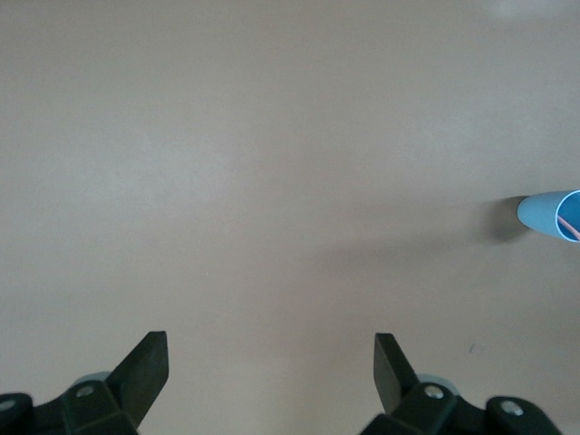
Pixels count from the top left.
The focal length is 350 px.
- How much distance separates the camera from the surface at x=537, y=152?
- 60.5cm
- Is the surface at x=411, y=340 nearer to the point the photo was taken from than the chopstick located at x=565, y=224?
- no
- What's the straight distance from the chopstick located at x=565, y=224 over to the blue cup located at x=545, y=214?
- 4.2cm
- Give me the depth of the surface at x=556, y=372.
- 65.1cm
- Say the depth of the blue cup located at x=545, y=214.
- 54.0cm
